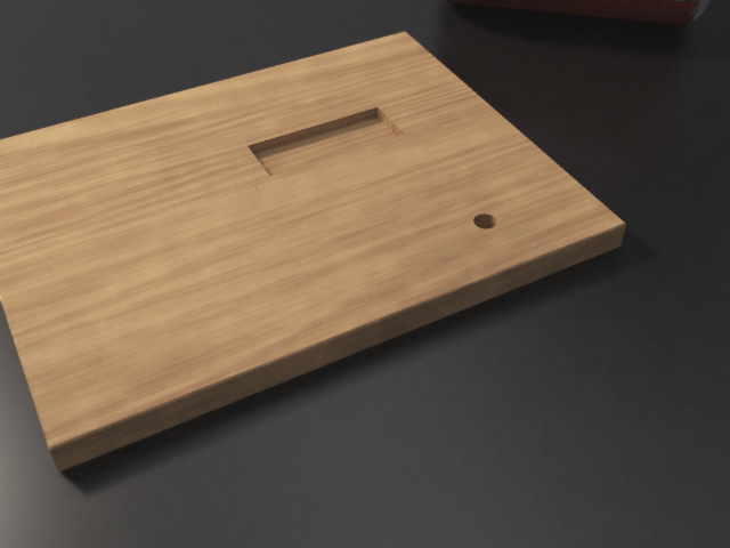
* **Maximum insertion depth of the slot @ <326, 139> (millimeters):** 4
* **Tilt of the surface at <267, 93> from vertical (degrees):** 90
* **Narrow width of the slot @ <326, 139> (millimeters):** 19
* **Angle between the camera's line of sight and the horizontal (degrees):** 44
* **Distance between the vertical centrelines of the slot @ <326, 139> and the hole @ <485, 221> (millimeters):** 65
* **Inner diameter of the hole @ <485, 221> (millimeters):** 7
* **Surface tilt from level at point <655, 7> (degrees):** 57
